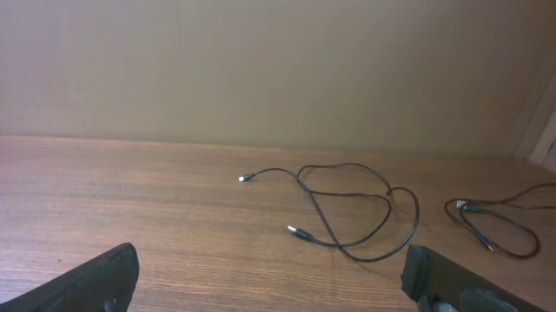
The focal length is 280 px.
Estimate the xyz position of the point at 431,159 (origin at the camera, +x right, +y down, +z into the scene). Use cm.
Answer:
(33.6, 1.0, 60.3)

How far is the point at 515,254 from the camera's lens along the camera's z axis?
35.5cm

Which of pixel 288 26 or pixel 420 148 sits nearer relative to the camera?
pixel 288 26

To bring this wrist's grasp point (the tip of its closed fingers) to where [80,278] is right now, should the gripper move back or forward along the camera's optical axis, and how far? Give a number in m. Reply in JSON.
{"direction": "back", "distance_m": 0.027}

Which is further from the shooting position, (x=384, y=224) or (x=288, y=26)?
(x=288, y=26)

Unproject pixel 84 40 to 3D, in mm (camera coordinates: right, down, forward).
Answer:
(-390, -236, 571)

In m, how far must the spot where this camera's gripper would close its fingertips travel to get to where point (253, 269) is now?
0.251

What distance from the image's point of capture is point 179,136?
0.654 m

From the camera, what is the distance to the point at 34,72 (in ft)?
1.985

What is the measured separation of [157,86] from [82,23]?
0.592 ft

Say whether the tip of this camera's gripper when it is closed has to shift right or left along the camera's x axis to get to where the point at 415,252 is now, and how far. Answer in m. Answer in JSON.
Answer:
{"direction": "right", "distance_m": 0.046}

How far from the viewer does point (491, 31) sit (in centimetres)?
52.6

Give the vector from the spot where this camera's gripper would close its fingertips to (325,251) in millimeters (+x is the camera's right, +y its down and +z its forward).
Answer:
(63, 86, 259)

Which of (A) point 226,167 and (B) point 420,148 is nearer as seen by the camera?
(A) point 226,167

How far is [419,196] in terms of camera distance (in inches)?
18.65

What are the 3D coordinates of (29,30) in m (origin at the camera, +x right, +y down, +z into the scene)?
(-0.498, -0.254, 0.568)

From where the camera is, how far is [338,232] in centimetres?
38.6

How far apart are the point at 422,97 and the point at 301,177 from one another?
1.030 ft

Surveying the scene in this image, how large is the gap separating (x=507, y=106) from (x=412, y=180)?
28.6 centimetres

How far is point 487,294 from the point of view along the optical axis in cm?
6.3

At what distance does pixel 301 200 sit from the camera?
454 mm

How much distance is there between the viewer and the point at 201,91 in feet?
1.986

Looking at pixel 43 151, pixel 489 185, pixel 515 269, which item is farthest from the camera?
pixel 43 151

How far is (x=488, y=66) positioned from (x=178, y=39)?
61.9 cm

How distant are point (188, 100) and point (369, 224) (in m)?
0.444

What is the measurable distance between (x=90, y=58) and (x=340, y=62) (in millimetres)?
518

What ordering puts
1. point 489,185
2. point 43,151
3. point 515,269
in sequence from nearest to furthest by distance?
1. point 515,269
2. point 489,185
3. point 43,151
